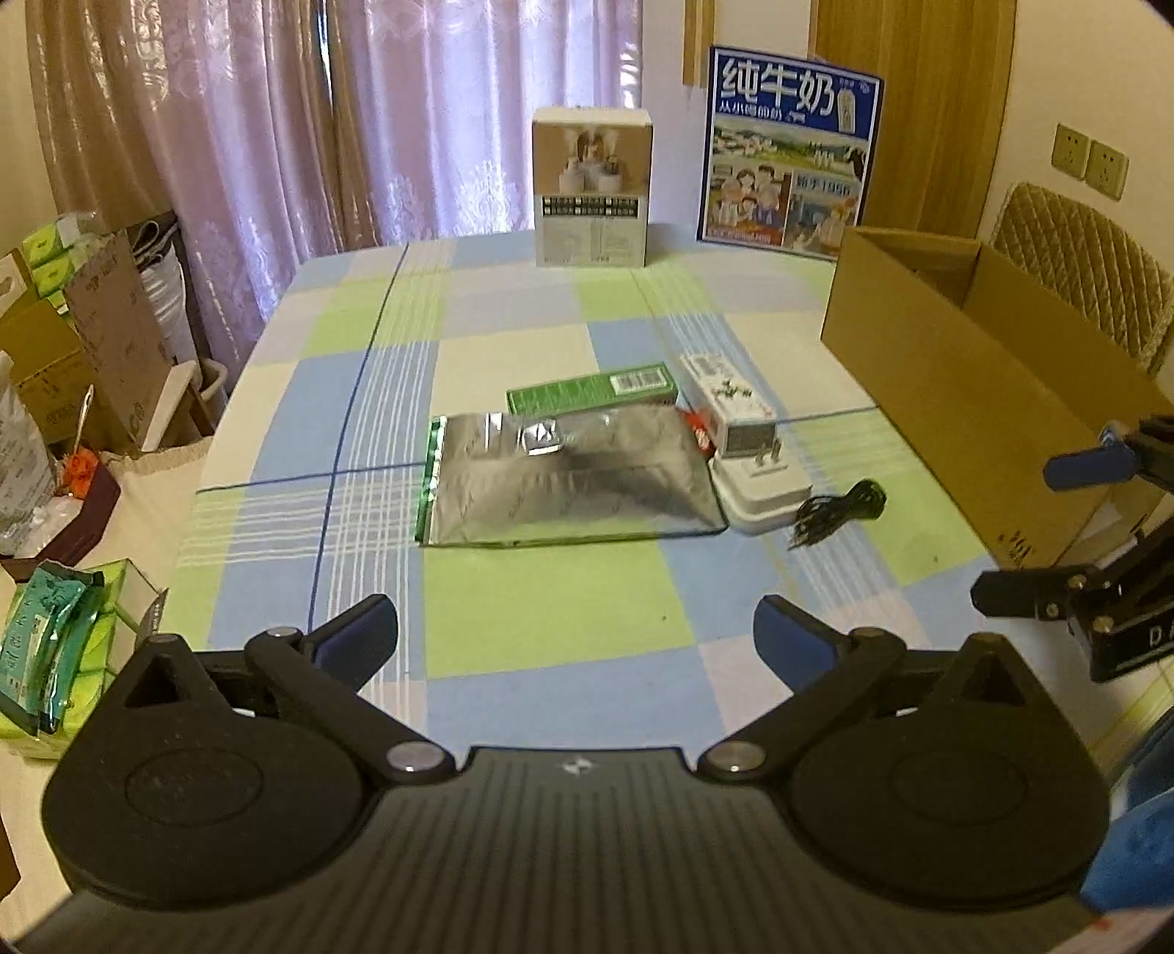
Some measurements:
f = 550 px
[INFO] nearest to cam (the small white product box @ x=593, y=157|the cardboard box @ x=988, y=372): cardboard box
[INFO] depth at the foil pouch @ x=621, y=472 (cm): 32.2
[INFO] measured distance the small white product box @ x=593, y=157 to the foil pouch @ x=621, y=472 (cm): 39.5
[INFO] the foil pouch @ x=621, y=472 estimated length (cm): 18.0
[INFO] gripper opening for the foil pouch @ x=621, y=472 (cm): 7.6
